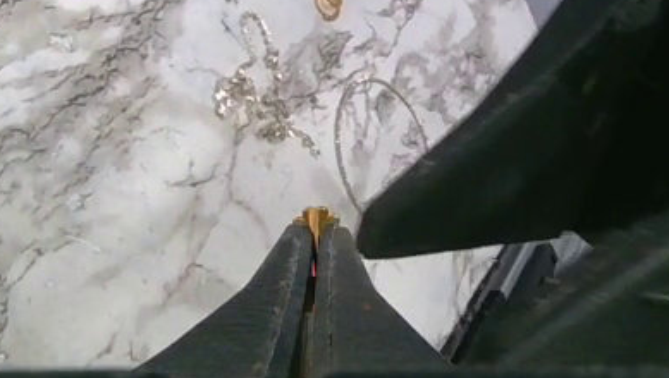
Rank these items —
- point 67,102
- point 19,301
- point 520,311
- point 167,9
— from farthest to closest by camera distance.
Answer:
point 167,9 → point 67,102 → point 19,301 → point 520,311

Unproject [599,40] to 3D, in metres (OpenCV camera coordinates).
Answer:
(0.064, -0.036, 0.176)

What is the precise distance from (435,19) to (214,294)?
309 millimetres

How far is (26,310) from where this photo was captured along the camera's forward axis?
0.944 ft

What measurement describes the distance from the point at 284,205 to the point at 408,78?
0.168m

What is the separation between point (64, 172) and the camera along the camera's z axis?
308 millimetres

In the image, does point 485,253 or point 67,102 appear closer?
point 67,102

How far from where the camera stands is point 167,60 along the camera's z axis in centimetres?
35.9

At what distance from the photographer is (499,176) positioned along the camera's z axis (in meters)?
0.181

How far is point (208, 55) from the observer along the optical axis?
38.1cm

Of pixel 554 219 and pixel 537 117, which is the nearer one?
pixel 537 117

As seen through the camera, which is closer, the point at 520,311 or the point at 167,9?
the point at 520,311

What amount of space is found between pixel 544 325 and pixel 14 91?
0.239 meters

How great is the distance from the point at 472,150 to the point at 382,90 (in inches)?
12.96

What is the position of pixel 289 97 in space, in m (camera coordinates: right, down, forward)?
(-0.025, -0.053, 0.423)

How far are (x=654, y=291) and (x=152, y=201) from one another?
24.3cm

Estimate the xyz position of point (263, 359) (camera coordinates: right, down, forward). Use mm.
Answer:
(-8, 19, 83)

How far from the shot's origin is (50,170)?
30.4cm

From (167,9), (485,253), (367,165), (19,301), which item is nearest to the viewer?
(19,301)

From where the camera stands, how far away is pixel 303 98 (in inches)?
16.99

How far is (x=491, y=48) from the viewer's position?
2.084 feet

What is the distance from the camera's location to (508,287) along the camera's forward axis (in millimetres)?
582
